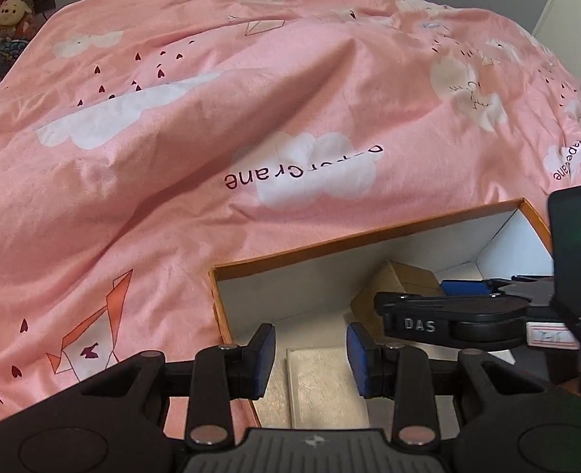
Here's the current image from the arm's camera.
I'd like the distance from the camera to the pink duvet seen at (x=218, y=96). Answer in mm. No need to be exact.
336 mm
